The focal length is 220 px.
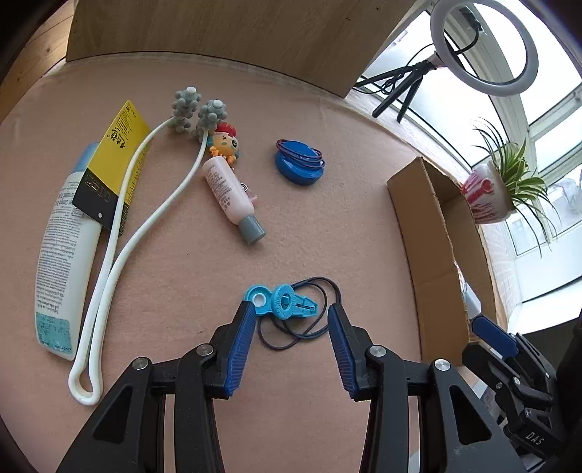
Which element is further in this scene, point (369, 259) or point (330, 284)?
point (369, 259)

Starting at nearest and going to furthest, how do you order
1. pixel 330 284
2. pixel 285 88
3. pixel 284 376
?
pixel 284 376 → pixel 330 284 → pixel 285 88

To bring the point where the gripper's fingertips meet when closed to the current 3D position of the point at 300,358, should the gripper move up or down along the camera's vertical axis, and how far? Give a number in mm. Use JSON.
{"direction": "down", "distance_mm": 45}

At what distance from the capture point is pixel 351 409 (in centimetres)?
14.8

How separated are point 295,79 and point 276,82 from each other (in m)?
0.06

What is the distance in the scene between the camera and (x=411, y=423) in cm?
16.6

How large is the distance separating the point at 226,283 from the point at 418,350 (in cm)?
21.7

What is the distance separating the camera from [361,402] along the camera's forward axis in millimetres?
154

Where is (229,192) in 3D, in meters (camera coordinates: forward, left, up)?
(0.149, 0.044, 0.039)

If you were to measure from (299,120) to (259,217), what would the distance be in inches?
6.27

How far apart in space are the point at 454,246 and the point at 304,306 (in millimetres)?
324

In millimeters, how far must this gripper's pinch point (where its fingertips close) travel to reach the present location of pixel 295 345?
41

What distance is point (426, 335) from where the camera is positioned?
8.00 inches

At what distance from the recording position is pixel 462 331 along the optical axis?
0.16 m

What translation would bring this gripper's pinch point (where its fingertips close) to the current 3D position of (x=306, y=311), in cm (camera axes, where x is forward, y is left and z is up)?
(1.9, -1.0, -0.9)

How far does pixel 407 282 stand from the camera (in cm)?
23.3

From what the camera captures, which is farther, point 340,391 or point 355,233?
point 355,233

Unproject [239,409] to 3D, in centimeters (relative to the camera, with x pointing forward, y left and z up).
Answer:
(11.5, 3.4, -10.5)

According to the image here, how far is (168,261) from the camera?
0.13 m

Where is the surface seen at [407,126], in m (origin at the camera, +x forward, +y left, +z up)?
(0.501, -0.324, 0.342)

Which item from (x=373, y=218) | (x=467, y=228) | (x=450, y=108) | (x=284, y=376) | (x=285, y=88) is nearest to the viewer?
(x=284, y=376)

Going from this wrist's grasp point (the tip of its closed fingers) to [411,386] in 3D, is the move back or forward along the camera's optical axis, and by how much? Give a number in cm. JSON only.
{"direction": "back", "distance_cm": 6.9}

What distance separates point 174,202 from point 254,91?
0.644 ft

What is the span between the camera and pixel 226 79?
226 millimetres

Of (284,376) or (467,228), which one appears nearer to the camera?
(284,376)

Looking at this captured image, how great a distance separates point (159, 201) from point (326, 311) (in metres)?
0.15

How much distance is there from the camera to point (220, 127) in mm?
171
